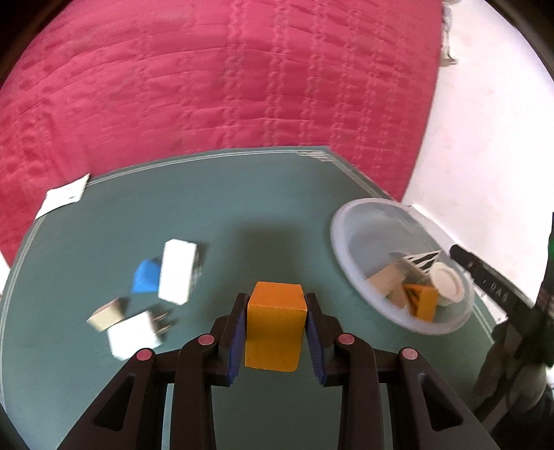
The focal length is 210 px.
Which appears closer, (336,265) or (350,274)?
(350,274)

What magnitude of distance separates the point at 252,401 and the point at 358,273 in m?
0.148

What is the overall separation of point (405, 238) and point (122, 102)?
60.8 cm

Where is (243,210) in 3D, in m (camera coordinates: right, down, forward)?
(-0.050, -0.046, 0.299)

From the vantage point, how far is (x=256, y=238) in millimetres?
262

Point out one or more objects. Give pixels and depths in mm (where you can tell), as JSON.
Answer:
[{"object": "white block", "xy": [176, 270], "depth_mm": 186}, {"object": "white disc", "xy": [446, 284], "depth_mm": 208}, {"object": "blue prism", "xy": [144, 281], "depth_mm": 179}, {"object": "white plug adapter", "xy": [137, 333], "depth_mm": 136}, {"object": "beige block", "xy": [105, 312], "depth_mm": 144}, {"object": "white card", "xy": [63, 195]}]

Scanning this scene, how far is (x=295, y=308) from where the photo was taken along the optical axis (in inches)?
4.05

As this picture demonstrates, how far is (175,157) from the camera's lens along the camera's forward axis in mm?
418

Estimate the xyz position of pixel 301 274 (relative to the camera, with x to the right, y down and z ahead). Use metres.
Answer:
(0.025, 0.034, 0.231)

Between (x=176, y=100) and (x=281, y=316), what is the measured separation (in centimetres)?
47.3

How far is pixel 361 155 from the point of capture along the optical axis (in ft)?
2.026

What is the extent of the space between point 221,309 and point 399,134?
2.580ft

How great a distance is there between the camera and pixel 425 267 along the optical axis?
0.217 m

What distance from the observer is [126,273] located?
0.655 ft

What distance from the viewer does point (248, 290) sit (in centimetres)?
20.9

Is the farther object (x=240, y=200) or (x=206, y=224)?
(x=240, y=200)

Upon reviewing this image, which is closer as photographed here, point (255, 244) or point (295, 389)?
point (295, 389)

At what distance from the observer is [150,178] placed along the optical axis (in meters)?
0.347
